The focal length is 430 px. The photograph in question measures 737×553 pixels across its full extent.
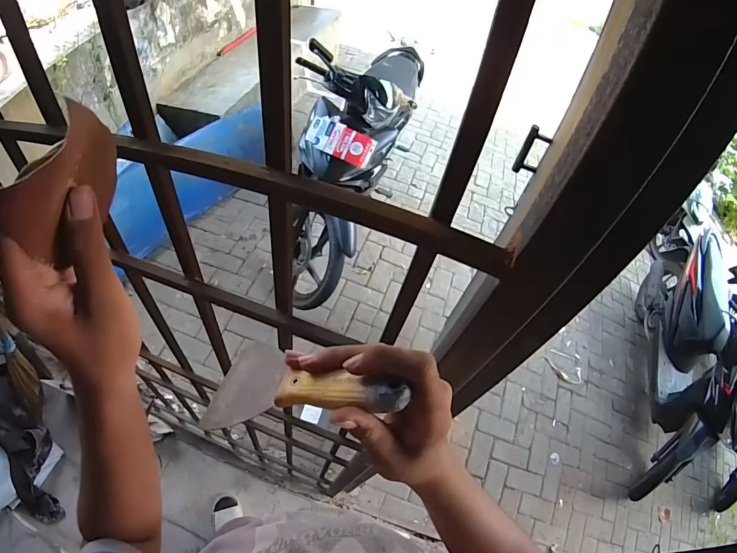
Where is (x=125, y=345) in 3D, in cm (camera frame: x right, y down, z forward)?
(-14.1, 3.8, 21.9)

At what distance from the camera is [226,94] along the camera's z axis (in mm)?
2233

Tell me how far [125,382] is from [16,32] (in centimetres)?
29.7

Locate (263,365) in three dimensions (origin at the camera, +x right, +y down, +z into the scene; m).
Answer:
(-0.087, 0.074, 0.345)

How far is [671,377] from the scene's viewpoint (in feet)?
6.014

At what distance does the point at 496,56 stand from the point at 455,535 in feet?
1.243

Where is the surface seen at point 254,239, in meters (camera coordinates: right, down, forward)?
(-0.580, -0.197, 2.155)

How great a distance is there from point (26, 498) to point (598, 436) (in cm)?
255.8

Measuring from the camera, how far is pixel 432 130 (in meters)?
3.186

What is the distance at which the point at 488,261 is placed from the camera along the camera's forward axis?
10.58 inches

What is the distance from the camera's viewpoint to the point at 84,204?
0.616 feet

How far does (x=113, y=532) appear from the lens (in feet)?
0.953

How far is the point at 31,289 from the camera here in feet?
0.550

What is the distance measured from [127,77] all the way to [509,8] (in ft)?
0.798

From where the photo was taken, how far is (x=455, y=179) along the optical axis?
0.244m

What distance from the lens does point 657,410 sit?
173.7 centimetres

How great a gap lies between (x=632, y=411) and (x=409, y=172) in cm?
197.1
